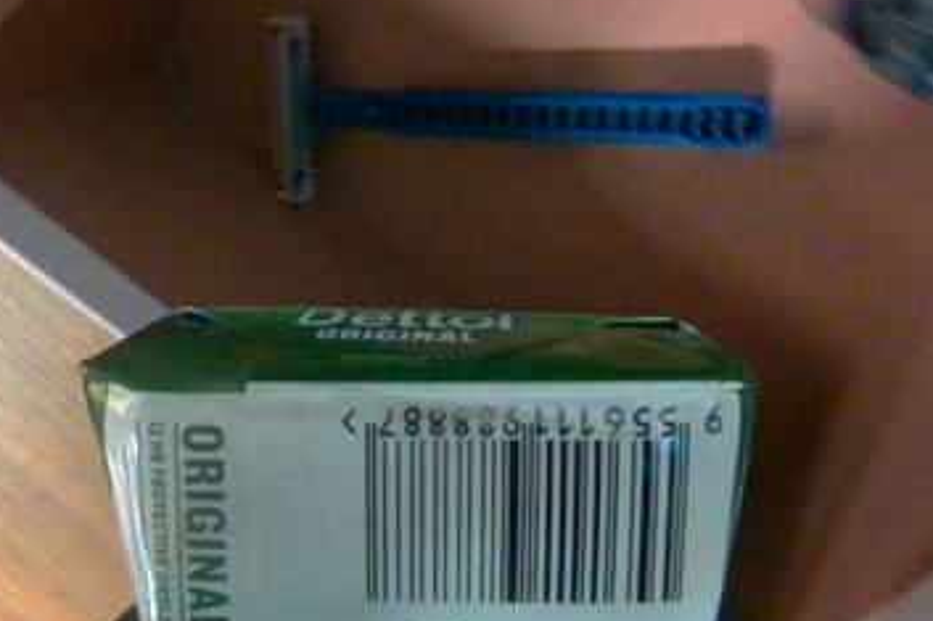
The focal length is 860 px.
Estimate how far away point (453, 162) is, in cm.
21.5
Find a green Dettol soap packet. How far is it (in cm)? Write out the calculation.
Position in the image: (424, 487)
Opposite edges: (128, 545), (728, 545)
Size in pixels = 728 - 128 = 600 px
Actual size ≈ 4.8 cm
Depth = focal length * actual size / size in pixels = 860 * 4.8 / 600 = 6.9 cm
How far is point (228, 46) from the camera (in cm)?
22.3
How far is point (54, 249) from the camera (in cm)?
16.0
